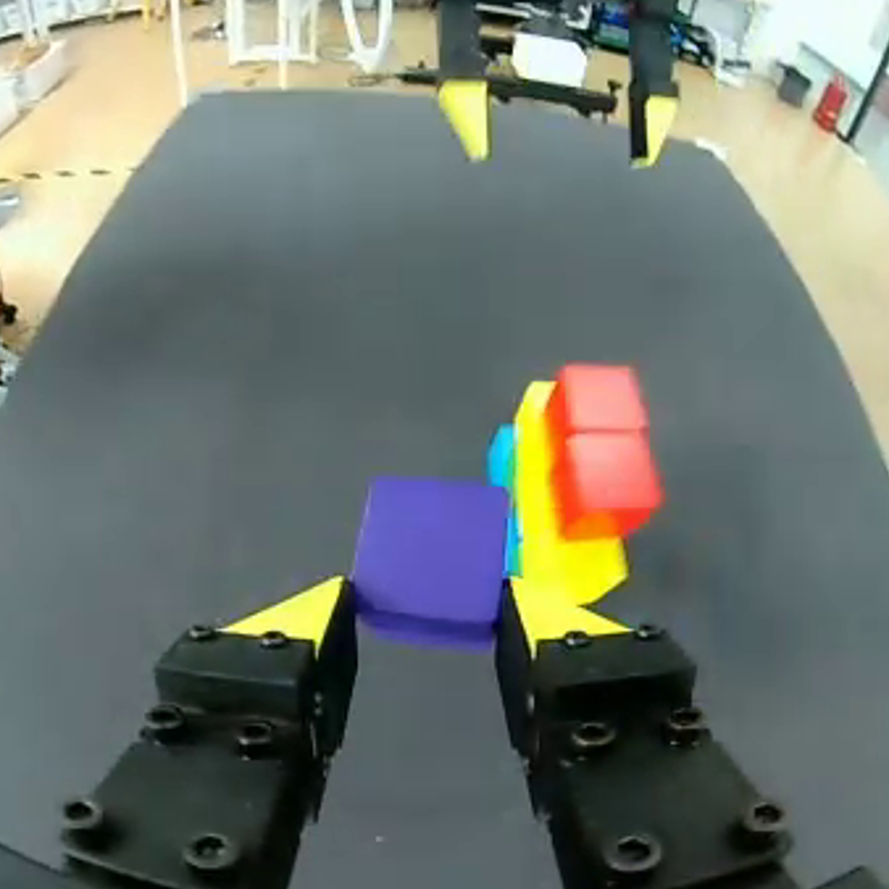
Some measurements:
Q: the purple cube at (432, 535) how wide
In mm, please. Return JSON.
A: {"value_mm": 28}
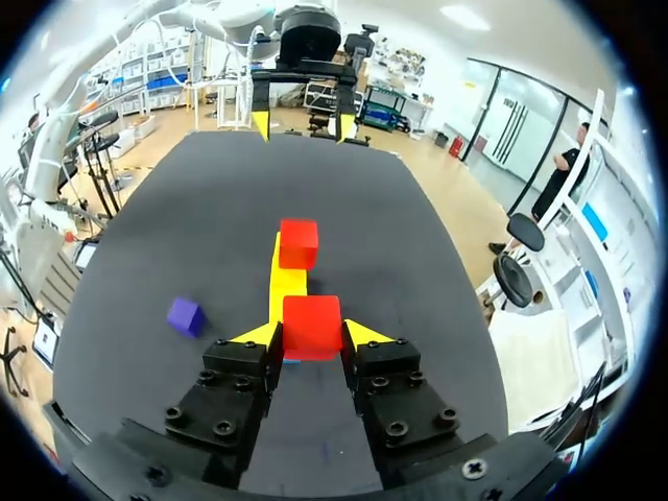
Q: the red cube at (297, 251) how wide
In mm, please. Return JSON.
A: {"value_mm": 29}
